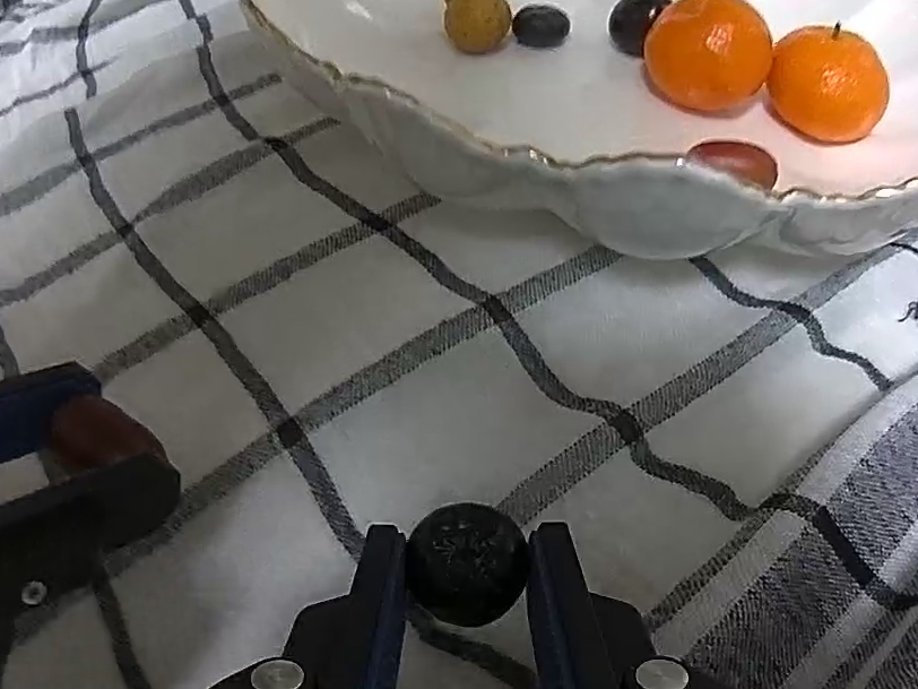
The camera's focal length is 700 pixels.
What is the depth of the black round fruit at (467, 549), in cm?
12.5
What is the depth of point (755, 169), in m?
0.194
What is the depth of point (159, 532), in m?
0.157
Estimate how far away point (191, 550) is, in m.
0.154
